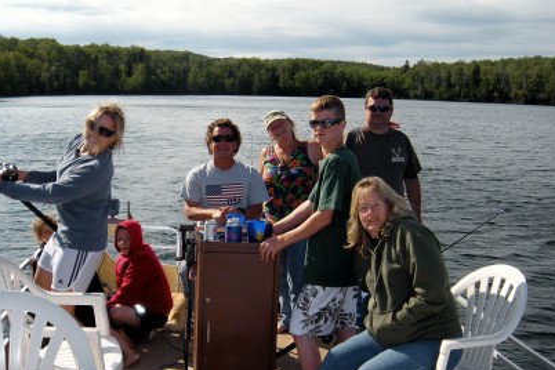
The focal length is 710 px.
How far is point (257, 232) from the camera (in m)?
3.178
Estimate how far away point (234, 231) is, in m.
3.152
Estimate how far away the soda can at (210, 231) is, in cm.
319.5
